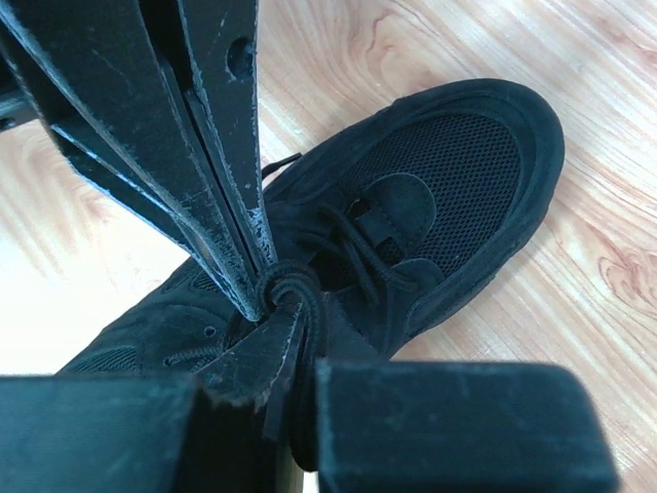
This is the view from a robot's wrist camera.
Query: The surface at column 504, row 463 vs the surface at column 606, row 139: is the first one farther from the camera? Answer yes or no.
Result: no
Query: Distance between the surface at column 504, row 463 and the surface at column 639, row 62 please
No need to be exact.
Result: 25 centimeters
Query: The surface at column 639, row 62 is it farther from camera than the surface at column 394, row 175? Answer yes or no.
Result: yes
